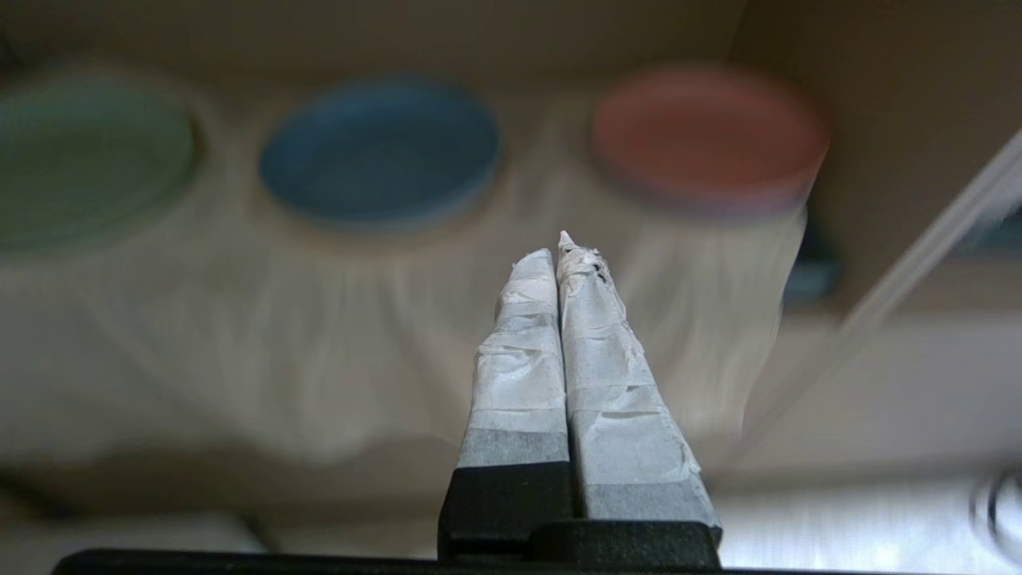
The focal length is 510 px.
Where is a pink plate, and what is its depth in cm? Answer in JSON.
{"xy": [707, 134], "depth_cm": 47.5}
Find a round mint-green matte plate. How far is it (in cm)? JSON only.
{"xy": [97, 142], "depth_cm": 43.7}
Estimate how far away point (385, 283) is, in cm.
36.5
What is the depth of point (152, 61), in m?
0.537
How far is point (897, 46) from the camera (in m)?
0.385
